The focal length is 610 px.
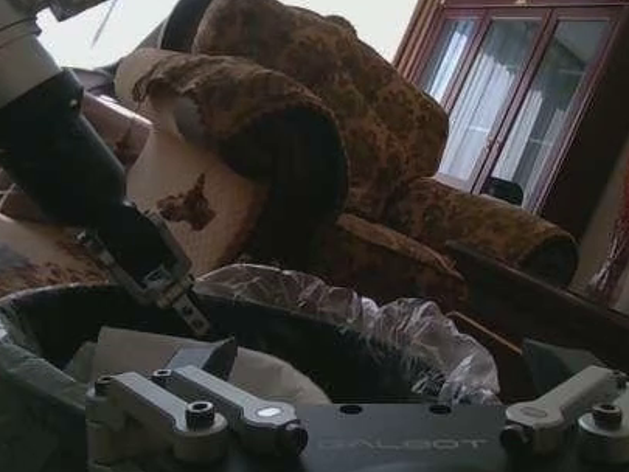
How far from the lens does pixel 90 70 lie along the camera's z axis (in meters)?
2.660

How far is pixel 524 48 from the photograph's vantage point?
338.3 centimetres

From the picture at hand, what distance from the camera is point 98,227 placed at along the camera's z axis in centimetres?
32.2

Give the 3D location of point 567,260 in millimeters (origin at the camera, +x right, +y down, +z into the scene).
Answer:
(751, 72, 1760)

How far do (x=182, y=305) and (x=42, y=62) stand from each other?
145 mm

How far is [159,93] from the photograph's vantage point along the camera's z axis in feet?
4.514

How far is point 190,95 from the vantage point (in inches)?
46.73

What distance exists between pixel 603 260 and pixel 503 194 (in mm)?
605

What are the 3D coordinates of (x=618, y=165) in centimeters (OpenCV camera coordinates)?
(161.6, -37.5, 310.8)

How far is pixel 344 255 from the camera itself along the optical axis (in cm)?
134.4

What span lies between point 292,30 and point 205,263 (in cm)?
88.0

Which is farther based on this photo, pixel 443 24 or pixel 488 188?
pixel 443 24

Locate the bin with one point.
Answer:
(258, 379)

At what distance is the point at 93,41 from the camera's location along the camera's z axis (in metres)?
3.291

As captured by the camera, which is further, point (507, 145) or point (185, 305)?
point (507, 145)

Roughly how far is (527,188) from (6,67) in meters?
3.126

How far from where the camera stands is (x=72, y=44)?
3.253 meters

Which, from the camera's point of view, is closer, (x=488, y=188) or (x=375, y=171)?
(x=375, y=171)
